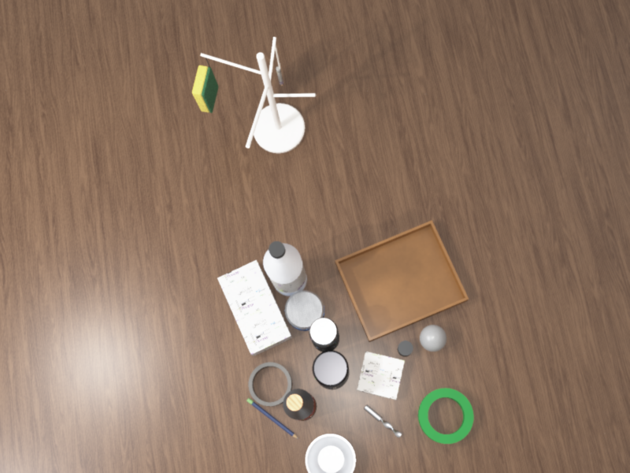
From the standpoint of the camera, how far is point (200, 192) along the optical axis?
1.831 m

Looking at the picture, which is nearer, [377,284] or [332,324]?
[332,324]

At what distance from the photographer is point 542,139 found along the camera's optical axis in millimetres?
1819

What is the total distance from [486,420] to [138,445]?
2.423 ft

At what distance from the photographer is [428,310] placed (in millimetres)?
1737

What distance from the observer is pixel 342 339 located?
1734 millimetres

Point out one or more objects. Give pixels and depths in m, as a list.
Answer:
- sponge (205, 89): 1.585 m
- cap (405, 348): 1.697 m

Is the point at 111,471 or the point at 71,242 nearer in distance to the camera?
the point at 111,471

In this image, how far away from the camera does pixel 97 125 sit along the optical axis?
1884mm

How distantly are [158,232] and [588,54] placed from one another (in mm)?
1079

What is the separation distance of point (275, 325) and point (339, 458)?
0.307m

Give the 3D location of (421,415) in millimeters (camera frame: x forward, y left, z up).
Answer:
(1664, -222, -374)

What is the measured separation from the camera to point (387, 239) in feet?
5.753

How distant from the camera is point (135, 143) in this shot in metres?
1.868

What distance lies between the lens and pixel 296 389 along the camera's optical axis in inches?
61.88

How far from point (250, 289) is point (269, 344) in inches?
5.01

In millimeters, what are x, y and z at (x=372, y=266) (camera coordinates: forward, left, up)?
(1766, -126, -67)

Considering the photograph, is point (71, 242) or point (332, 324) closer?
point (332, 324)
